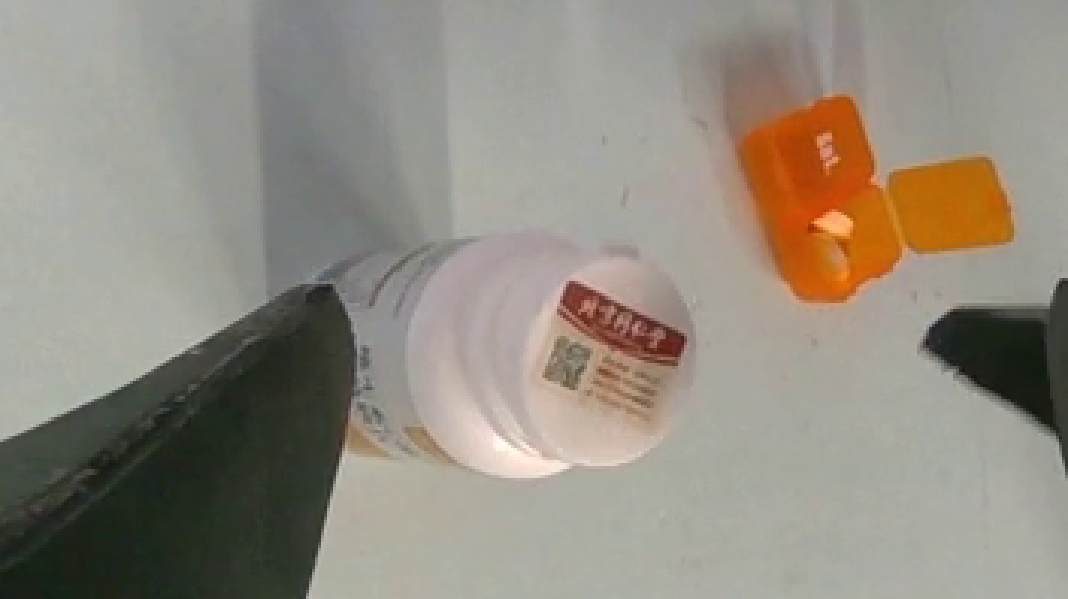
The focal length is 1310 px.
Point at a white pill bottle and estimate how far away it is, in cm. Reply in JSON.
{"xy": [515, 328], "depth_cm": 23.6}
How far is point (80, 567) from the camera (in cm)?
8.6
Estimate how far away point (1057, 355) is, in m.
0.143
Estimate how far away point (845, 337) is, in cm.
43.0
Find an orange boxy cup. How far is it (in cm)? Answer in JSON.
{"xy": [845, 222], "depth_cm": 40.7}
